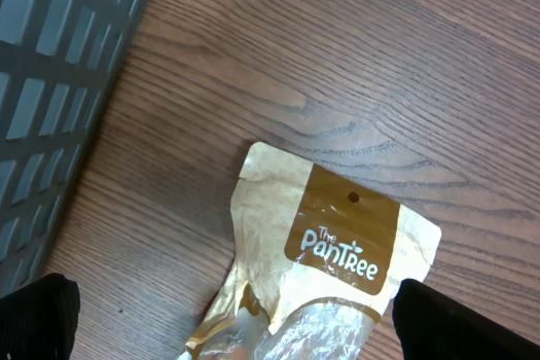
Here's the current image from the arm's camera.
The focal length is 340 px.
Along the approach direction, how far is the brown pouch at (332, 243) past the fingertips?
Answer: 3.9 inches
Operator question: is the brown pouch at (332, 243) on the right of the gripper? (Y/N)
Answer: Y
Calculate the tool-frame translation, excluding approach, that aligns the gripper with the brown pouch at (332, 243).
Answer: right 2.5 inches, down 2.3 inches
